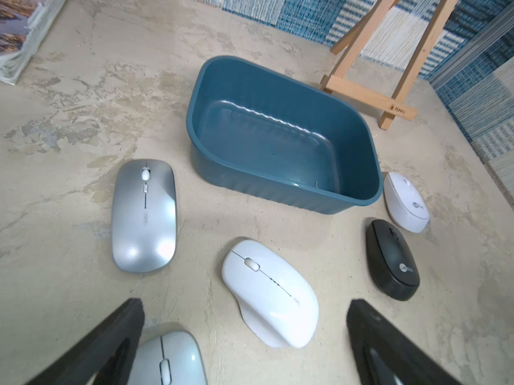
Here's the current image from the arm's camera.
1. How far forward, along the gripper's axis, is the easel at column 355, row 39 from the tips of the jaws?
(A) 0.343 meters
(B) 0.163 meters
(A) 0.343 meters
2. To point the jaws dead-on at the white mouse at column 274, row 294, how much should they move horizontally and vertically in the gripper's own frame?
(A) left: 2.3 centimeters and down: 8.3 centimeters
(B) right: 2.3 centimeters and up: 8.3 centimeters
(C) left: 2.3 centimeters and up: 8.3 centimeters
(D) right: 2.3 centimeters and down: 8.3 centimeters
(D) right: 2.3 centimeters and down: 8.3 centimeters
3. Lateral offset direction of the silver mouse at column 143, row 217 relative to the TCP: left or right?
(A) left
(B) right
(A) left
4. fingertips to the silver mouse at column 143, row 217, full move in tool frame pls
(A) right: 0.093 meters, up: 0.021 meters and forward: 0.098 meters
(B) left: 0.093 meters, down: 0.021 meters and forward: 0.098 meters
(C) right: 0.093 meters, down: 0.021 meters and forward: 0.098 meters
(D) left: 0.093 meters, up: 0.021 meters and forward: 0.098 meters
(B) left: 0.093 meters, down: 0.021 meters and forward: 0.098 meters
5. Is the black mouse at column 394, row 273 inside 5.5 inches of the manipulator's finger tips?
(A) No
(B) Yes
(A) No
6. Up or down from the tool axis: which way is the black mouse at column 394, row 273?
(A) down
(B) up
(A) down
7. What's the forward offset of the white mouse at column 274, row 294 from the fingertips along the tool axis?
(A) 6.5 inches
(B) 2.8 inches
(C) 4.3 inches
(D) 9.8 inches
(B) 2.8 inches
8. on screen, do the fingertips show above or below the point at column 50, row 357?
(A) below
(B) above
(B) above
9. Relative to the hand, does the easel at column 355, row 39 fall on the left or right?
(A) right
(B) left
(A) right
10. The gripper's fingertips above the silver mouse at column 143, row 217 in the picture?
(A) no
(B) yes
(A) no
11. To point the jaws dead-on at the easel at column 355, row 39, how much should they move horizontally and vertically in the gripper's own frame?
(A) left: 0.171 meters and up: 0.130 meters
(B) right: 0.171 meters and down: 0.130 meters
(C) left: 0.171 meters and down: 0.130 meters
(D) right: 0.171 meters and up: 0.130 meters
(D) right: 0.171 meters and up: 0.130 meters
